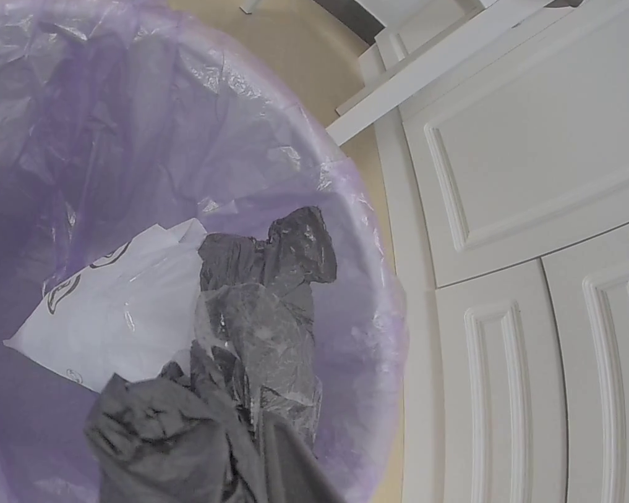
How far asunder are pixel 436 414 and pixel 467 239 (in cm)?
29.0

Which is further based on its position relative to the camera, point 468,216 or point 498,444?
point 468,216

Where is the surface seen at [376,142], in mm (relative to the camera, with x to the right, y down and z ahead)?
(162, -269, 792)

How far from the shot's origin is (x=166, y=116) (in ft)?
0.44

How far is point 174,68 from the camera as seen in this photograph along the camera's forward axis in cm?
11.8

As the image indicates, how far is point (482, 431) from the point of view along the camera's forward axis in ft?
1.39

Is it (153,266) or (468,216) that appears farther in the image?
(468,216)

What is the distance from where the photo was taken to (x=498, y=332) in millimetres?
459

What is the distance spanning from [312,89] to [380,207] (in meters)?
0.30

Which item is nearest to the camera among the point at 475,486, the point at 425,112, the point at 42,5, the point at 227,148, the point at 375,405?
the point at 42,5

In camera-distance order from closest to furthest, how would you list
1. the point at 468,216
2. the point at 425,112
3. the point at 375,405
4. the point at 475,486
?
the point at 375,405 < the point at 475,486 < the point at 468,216 < the point at 425,112

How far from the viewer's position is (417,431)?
0.50m

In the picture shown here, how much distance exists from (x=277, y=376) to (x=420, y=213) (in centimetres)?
60.0

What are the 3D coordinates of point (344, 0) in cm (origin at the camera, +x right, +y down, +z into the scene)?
(14.4, -85.7, 95.1)

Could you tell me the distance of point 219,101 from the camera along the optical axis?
0.438 feet

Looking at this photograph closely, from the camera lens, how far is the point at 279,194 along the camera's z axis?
152 millimetres

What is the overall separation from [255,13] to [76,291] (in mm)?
793

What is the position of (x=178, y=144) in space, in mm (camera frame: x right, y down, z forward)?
(-66, -54, 145)

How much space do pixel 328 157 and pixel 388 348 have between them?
0.291 ft

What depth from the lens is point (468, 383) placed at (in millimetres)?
467

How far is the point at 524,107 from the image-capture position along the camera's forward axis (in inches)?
20.16

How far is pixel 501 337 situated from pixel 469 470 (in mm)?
201

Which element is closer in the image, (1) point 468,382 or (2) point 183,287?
(2) point 183,287
